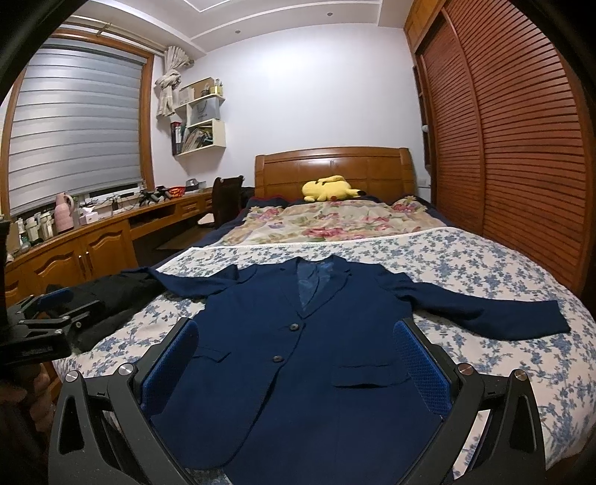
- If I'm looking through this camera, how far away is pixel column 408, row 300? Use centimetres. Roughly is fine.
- 28 cm.
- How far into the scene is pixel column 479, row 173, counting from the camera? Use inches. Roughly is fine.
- 27 in.
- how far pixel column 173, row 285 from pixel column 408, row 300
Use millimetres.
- 345 mm.
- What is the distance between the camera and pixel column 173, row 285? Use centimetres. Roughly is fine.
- 33 cm.
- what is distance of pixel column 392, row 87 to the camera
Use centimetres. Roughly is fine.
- 165 cm.
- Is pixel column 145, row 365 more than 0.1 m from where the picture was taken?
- No.
